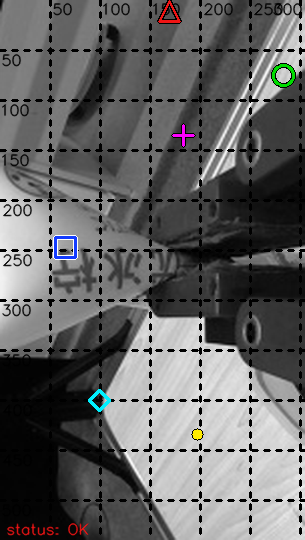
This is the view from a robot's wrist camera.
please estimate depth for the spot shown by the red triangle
1.55m.
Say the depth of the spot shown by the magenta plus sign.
1.43m.
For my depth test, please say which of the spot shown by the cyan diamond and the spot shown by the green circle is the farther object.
The spot shown by the cyan diamond.
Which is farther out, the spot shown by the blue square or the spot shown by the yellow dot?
The spot shown by the yellow dot.
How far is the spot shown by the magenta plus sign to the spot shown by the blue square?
1.42m.
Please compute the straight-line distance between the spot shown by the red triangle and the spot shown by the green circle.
1.32m.
